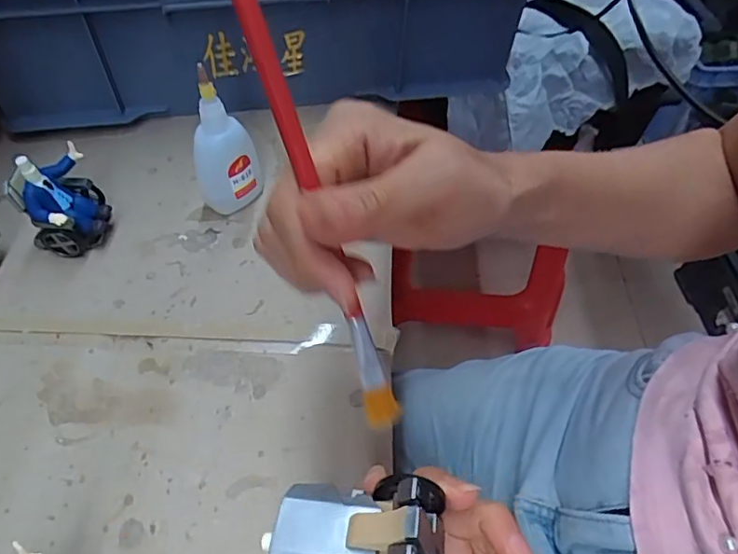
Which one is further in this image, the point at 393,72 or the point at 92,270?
the point at 393,72

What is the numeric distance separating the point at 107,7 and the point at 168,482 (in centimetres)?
30.7

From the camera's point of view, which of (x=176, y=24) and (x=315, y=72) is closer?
(x=176, y=24)

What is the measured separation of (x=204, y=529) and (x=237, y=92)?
0.332 meters

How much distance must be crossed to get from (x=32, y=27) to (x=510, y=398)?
0.465 m

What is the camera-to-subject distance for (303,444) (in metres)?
0.290

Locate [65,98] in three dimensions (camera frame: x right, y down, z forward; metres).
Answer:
(-0.239, -0.140, 0.434)

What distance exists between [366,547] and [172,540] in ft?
0.405

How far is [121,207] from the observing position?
396 millimetres

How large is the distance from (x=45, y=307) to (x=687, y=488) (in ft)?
1.249

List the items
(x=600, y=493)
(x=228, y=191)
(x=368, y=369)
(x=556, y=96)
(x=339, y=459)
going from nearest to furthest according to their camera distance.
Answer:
(x=368, y=369), (x=339, y=459), (x=600, y=493), (x=228, y=191), (x=556, y=96)

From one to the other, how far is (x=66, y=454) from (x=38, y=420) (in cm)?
2.8

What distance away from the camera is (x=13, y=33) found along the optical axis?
0.385 metres

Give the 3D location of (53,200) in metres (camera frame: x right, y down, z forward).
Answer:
(-0.201, -0.048, 0.349)

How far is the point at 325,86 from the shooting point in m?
0.457

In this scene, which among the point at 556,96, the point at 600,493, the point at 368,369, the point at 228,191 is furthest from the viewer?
the point at 556,96

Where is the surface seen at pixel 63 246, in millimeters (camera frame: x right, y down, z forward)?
(-201, -20, 360)

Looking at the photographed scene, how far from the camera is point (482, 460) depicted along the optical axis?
0.476 metres

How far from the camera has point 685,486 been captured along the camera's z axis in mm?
301

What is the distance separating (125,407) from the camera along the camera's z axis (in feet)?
0.988

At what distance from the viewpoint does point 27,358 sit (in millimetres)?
317

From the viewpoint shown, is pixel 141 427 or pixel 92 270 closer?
pixel 141 427

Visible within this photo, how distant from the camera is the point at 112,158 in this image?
0.424m
